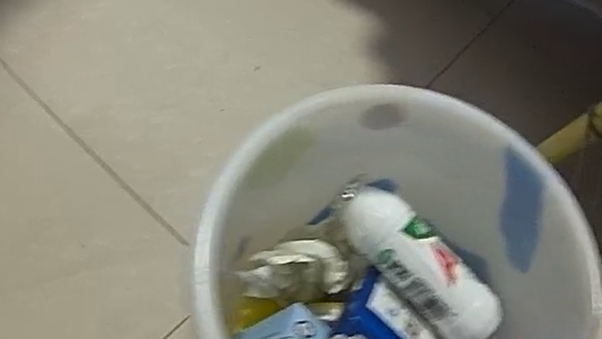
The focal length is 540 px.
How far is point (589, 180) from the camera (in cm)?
58.2
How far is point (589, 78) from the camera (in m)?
0.686
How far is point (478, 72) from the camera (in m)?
0.669
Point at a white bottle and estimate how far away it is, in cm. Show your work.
Location: (426, 275)
Endpoints: (394, 291), (443, 241)
Span in the image = sqrt((443 - 394)^2 + (291 - 241)^2) = 70 px
Real span ≈ 3.8 cm
Distance from the camera = focal length * real span / span in the image = 540 * 3.8 / 70 = 29.3 cm
